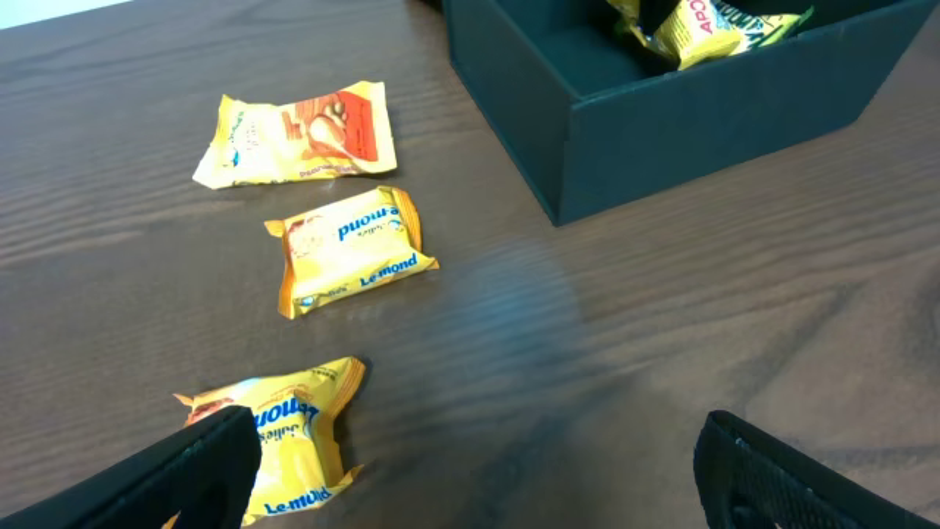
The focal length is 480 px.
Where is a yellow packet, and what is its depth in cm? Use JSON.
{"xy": [317, 138], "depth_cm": 28.0}
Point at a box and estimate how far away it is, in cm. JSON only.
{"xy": [614, 127], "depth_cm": 21.4}
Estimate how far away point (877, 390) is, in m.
0.20
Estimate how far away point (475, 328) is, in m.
0.23
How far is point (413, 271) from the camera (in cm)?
24.1
